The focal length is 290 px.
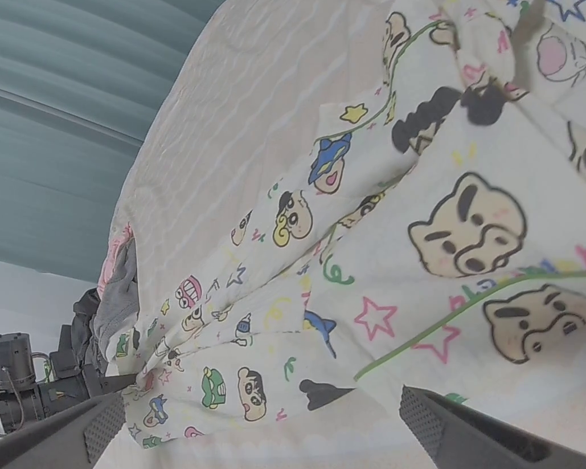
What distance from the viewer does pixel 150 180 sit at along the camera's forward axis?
2.847 ft

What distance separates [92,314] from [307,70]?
3.107ft

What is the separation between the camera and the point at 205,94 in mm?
656

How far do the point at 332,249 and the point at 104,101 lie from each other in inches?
67.17

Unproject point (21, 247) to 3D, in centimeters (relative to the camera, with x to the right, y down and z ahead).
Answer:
(-215.7, 7.3, 177.6)

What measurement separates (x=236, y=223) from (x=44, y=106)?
65.94 inches

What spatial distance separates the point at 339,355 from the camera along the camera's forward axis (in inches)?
6.47

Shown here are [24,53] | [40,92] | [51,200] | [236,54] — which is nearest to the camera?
[236,54]

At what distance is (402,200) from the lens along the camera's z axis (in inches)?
6.00

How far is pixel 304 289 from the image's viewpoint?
0.184m

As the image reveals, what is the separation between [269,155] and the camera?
32.7cm

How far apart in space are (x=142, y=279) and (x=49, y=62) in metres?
1.394

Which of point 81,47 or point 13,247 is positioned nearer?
point 81,47

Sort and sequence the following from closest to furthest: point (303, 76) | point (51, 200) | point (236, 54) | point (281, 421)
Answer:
point (281, 421) < point (303, 76) < point (236, 54) < point (51, 200)

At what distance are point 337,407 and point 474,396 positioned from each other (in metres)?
0.090

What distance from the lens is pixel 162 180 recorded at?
2.367 feet

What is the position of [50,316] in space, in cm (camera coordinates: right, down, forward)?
(-199.7, 66.8, 189.6)

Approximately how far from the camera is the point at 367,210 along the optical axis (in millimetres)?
195

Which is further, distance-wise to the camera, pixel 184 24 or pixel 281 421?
pixel 184 24

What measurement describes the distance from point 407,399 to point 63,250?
268.2cm

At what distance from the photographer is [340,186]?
202 mm

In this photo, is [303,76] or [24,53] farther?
[24,53]

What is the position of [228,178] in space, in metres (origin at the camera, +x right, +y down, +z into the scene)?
(-0.089, -0.078, 0.399)
